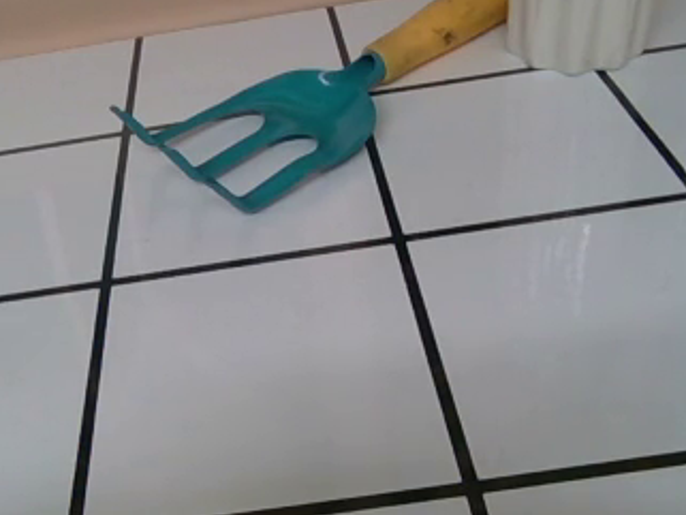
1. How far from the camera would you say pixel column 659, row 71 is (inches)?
~13.9 inches
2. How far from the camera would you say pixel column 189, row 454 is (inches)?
~8.7 inches
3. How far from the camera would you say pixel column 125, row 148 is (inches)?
~13.6 inches
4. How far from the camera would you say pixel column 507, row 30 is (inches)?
~15.2 inches
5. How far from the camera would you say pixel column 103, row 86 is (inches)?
~15.5 inches
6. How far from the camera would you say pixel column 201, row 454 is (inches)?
~8.7 inches
